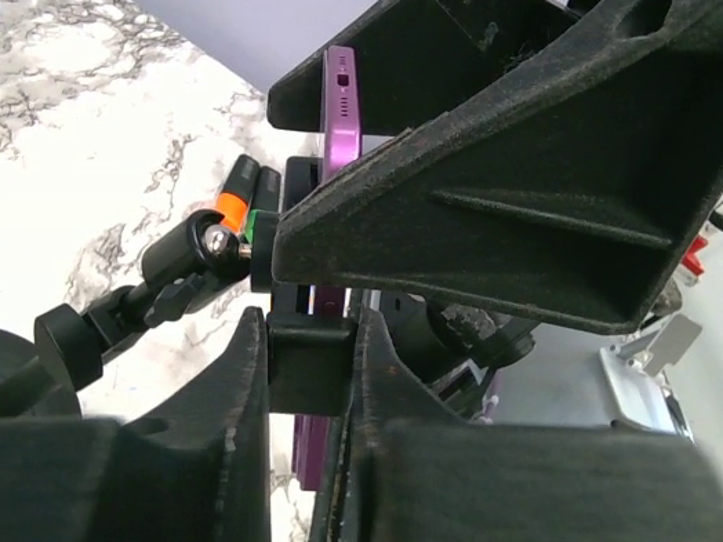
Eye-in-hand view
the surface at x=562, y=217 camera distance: 10.9 cm
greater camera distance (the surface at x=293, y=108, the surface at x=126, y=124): the surface at x=126, y=124
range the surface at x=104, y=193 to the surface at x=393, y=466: 43.5 cm
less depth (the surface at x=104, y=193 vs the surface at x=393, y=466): the surface at x=393, y=466
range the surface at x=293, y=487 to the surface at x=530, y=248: 30.9 cm
